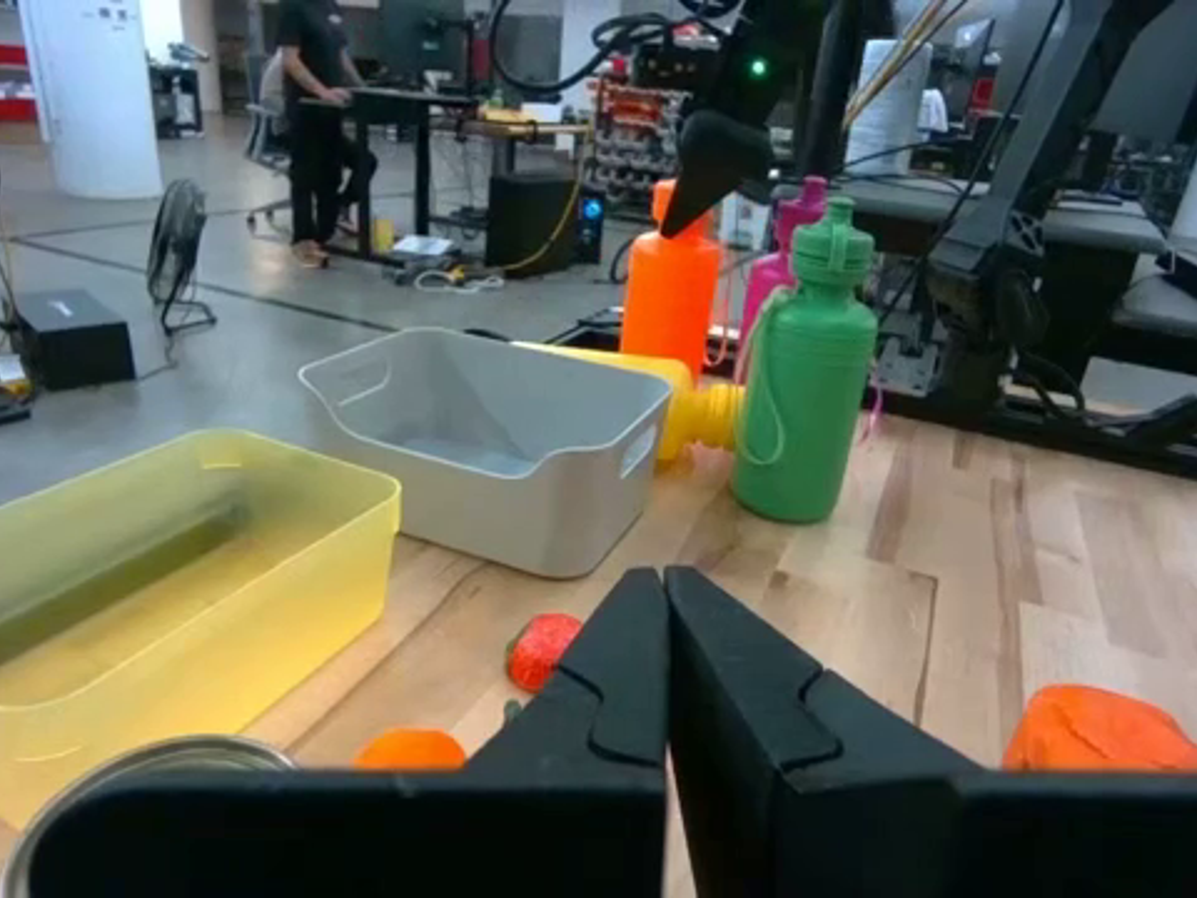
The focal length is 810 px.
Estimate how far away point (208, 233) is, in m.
5.006
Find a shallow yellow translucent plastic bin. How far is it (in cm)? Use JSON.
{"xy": [98, 622], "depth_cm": 36.2}
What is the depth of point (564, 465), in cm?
39.6
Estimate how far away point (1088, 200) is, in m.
1.096
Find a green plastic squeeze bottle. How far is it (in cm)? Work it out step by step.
Location: (814, 347)
Edge pixels: (771, 518), (849, 200)
Apparent size = √((849 - 771)² + (518 - 200)²) = 327 px
True size ≈ 19.5 cm
Depth = focal length × true size / apparent size = 810 × 19.5 / 327 = 48.3 cm
